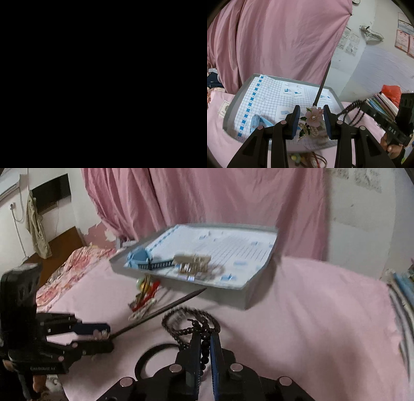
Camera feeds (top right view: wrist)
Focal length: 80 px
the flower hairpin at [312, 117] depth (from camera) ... 10.2 cm
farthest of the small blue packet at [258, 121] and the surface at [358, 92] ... the surface at [358, 92]
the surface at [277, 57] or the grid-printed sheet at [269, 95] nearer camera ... the grid-printed sheet at [269, 95]
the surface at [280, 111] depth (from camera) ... 20.7 cm
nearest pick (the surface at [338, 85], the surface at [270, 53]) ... the surface at [270, 53]
